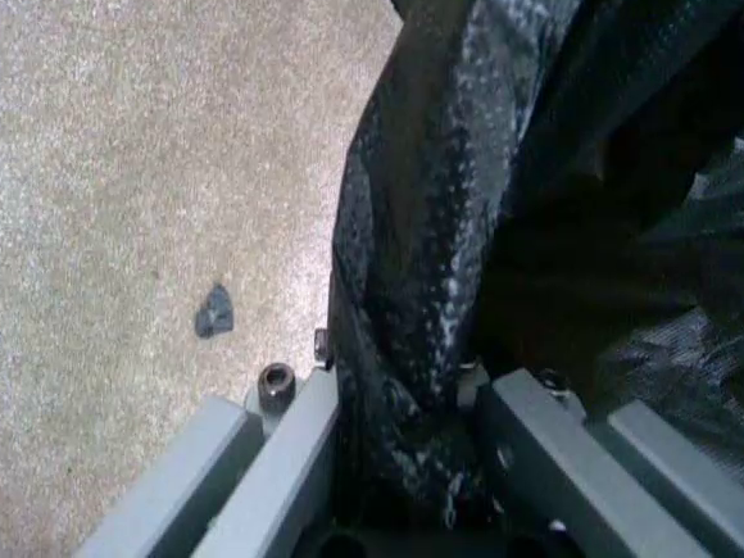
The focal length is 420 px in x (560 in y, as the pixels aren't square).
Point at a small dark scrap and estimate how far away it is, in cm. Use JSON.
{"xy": [213, 309], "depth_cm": 44.1}
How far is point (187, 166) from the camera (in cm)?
38.6
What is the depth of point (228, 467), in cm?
7.6
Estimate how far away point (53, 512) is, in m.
0.365
